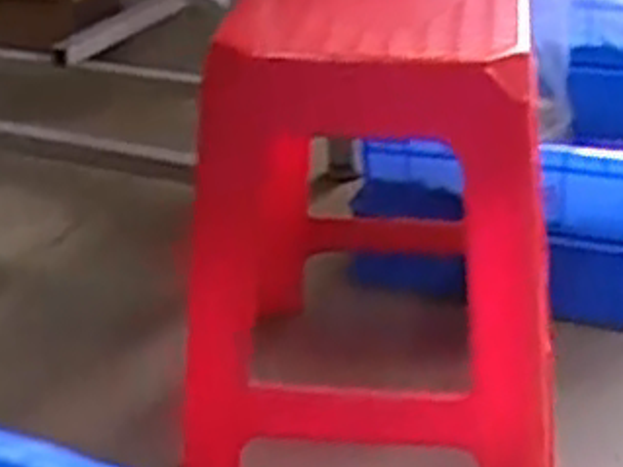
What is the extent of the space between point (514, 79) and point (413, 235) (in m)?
0.385

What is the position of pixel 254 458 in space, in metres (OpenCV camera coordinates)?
(-0.049, 0.196, 1.060)

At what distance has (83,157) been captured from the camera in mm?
1542

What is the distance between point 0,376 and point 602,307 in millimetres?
893

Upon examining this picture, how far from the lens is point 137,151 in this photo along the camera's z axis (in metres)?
1.499

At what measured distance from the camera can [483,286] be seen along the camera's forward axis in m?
1.017

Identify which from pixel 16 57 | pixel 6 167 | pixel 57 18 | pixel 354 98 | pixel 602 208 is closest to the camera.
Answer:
pixel 354 98

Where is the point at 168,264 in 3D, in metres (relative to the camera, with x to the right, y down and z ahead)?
(-0.171, 0.037, 1.464)

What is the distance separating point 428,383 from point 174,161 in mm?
441

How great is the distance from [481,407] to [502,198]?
18.7 centimetres

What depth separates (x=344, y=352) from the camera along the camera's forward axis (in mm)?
1288

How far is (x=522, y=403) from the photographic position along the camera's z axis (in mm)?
1046

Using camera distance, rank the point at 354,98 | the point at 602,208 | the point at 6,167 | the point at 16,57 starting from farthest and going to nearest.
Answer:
the point at 16,57
the point at 6,167
the point at 602,208
the point at 354,98

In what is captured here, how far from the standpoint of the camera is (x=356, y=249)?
4.245ft

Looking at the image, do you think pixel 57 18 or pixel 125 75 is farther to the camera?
pixel 57 18

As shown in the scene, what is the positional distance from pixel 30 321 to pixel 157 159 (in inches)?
13.81

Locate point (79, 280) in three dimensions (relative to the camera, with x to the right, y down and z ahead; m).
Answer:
(-0.317, 0.064, 1.666)

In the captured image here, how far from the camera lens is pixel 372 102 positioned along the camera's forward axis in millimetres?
925

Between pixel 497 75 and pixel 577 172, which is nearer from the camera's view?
pixel 497 75

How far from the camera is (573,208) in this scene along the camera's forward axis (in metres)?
1.304

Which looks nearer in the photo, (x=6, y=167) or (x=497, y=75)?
(x=497, y=75)

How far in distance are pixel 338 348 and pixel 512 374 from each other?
29.0 cm

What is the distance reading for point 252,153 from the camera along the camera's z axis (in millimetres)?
1057
